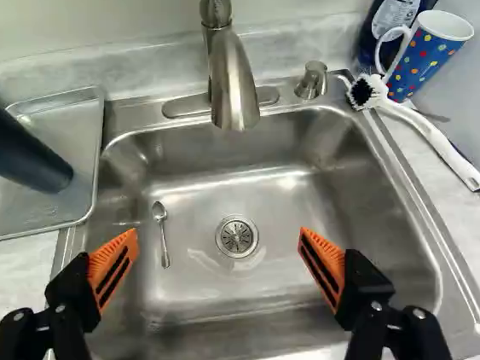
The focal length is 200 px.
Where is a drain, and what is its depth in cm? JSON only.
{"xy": [238, 237], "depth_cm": 54.0}
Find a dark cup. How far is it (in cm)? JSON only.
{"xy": [8, 148], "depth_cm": 27.0}
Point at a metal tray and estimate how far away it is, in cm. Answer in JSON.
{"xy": [76, 117], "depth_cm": 45.5}
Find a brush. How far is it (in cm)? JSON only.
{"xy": [421, 126], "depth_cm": 38.2}
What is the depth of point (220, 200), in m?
0.58
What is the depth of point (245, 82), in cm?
19.6
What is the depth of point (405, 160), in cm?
36.8
